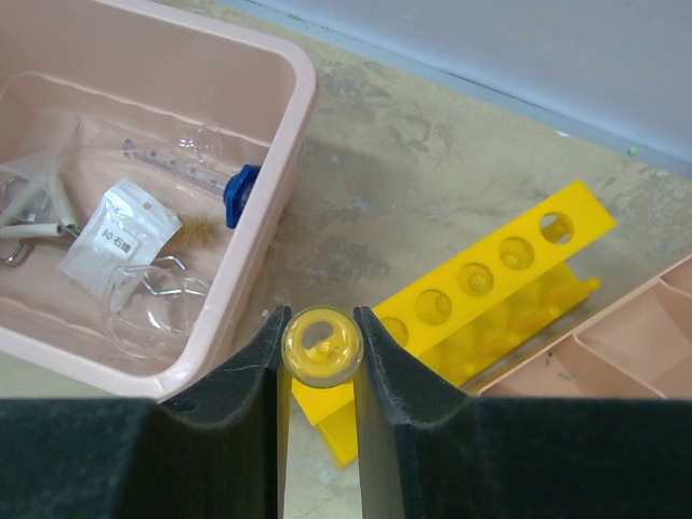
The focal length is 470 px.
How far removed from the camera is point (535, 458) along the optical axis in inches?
1.26

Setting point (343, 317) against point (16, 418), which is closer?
point (16, 418)

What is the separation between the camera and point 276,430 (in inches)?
4.09

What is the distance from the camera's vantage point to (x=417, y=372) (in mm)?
91

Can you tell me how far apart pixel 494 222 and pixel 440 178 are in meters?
0.059

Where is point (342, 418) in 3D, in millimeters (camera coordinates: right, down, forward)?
(-3, 115, 336)

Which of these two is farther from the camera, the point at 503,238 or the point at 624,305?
the point at 624,305

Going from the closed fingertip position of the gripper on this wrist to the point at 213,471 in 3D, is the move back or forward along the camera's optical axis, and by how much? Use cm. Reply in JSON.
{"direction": "back", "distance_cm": 9.8}

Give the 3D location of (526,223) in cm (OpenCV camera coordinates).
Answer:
(11.4, -2.3, 30.2)

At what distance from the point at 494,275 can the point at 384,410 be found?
0.765ft

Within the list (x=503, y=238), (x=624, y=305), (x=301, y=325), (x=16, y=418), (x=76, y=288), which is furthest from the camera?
(x=76, y=288)

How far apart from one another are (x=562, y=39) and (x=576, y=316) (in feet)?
0.716

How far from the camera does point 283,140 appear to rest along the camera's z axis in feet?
0.830

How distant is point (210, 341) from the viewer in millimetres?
222

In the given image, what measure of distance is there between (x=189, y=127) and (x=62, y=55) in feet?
0.343

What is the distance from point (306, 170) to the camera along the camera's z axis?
408 mm

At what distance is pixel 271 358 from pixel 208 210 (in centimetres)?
29.8

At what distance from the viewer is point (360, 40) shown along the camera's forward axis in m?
0.453

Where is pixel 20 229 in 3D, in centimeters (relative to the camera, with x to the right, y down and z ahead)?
(-25.8, -2.4, 35.9)

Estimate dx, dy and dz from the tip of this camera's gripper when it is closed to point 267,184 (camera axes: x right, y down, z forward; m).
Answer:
(-0.034, -0.057, 0.097)

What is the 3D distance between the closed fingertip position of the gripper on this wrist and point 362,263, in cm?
23.8

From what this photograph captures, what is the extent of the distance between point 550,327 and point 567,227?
3.85 inches

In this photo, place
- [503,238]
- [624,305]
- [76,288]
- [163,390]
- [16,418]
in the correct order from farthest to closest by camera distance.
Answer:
[76,288] > [624,305] > [503,238] > [163,390] > [16,418]

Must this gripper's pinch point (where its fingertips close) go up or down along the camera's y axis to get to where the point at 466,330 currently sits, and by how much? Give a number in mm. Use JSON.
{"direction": "down", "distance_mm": 35}

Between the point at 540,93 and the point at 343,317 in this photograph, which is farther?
the point at 540,93

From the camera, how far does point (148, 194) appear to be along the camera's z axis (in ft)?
1.178

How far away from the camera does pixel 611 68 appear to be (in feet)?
1.252
